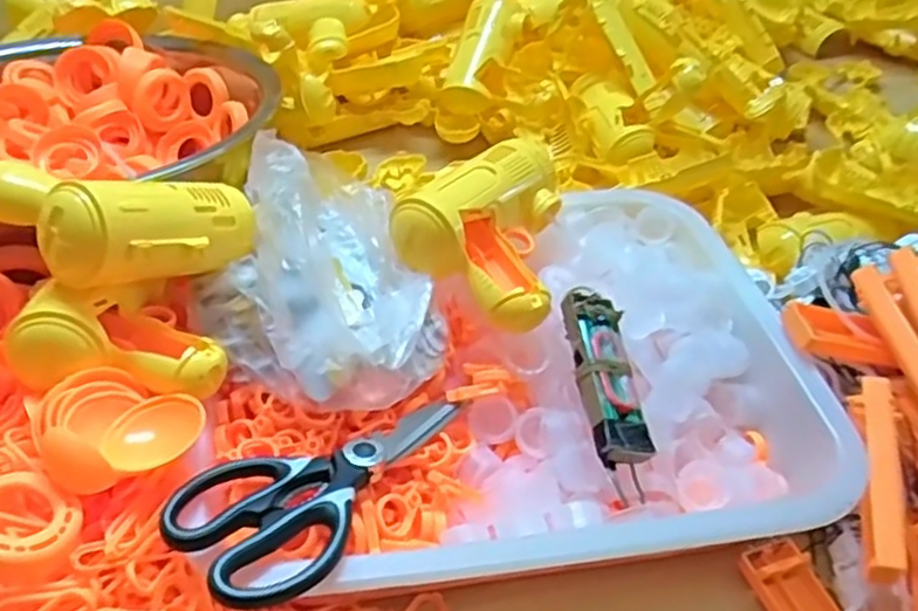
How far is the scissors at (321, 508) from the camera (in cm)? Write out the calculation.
Edges: (165, 505), (451, 420)
Physical size across the line of sight ≈ 16.0 cm
Apparent size = sqrt((451 - 165)^2 + (505 - 420)^2) = 298 px
Focal length ≈ 800 px
Distance from the camera = focal length * physical size / apparent size = 800 * 16.0 / 298 = 43.0 cm
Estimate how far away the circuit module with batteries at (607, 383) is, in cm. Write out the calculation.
Edges: (586, 288), (641, 503)
Physical size across the line of sight ≈ 13.2 cm
Apparent size = sqrt((641 - 586)^2 + (503 - 288)^2) = 222 px
Distance from the camera = focal length * physical size / apparent size = 800 * 13.2 / 222 = 47.6 cm
